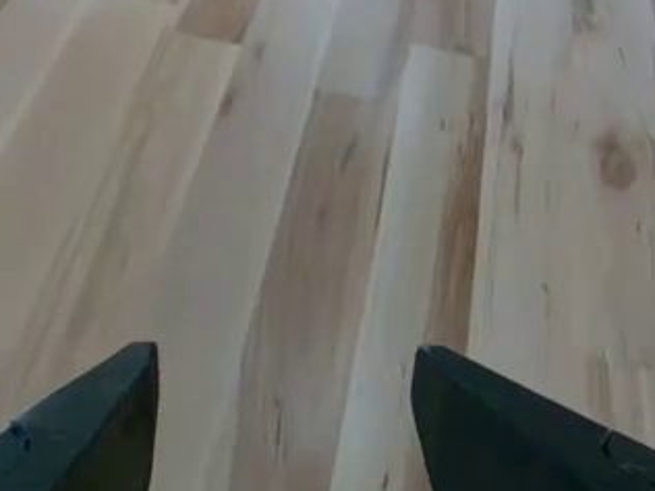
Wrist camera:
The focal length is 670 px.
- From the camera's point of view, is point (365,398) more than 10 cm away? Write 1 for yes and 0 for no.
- 1
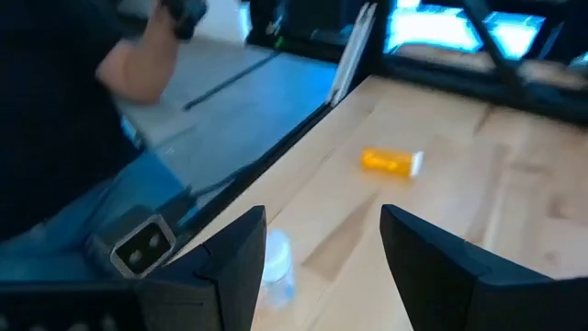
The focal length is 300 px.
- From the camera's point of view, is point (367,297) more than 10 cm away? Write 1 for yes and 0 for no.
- 1
